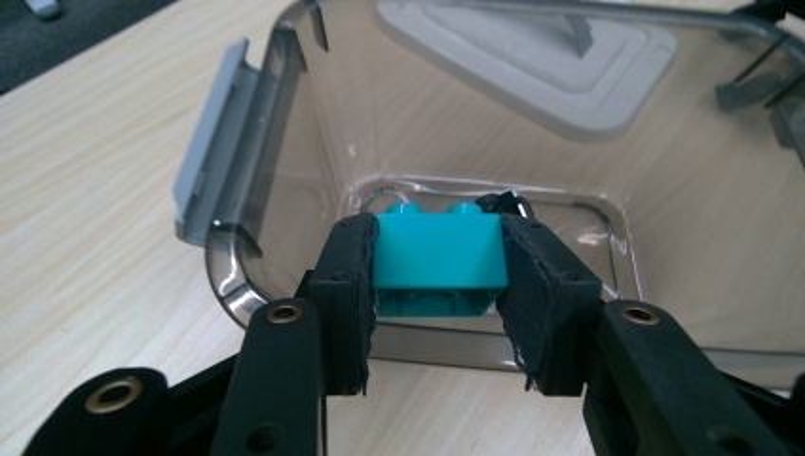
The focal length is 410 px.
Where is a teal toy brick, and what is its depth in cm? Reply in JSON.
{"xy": [439, 278], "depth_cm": 10.0}
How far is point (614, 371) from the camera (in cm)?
6.6
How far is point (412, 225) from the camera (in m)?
0.111
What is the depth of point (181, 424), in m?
0.064
